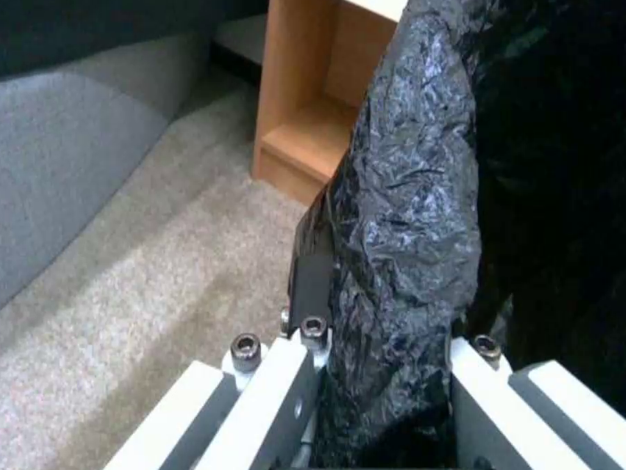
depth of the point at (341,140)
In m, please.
0.697

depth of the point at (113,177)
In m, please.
0.517

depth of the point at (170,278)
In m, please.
0.456

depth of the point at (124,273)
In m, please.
0.443

